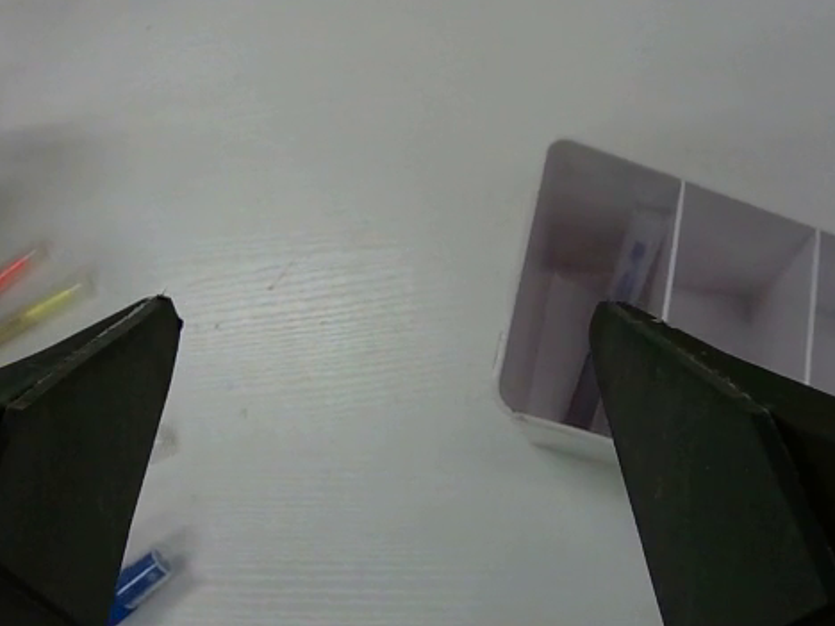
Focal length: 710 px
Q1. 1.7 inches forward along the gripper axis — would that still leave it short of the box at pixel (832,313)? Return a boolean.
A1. true

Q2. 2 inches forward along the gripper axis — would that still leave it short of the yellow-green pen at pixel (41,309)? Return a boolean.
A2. true

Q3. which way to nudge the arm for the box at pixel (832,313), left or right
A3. right

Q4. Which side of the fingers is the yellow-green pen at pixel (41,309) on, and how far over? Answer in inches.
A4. 7.8 inches left

